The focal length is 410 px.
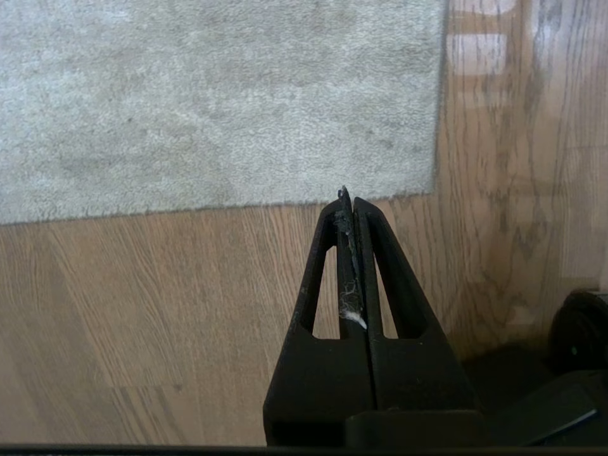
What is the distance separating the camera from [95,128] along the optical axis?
1.536 feet

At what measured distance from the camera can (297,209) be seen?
1.652 feet

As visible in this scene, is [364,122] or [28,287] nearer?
[364,122]

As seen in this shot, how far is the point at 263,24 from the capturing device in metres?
0.416

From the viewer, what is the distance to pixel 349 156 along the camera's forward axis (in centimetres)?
45.7

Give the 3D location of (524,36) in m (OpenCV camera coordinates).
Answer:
(0.226, -0.197, 0.416)

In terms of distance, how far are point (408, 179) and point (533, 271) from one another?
21.7 cm

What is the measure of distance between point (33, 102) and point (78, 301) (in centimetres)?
26.6

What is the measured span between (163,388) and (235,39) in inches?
19.86

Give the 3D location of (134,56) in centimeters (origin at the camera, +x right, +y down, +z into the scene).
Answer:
(-17.7, -17.9, 43.5)

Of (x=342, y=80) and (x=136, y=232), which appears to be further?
(x=136, y=232)

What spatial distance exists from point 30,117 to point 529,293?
64.5cm

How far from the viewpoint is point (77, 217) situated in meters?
0.517

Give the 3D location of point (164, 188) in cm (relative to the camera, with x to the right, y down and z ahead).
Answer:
(-16.4, -4.7, 49.1)

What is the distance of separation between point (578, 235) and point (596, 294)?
75mm

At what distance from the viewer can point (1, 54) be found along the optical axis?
0.444 m

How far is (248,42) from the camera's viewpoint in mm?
423

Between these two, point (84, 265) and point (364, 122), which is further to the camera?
point (84, 265)

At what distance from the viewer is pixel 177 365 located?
2.000ft

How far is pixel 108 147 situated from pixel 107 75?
78 mm

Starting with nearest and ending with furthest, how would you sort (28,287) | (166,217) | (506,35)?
(506,35)
(166,217)
(28,287)

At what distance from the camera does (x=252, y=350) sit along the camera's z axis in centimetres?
59.2

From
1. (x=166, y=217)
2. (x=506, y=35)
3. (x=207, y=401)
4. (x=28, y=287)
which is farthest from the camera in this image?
(x=207, y=401)
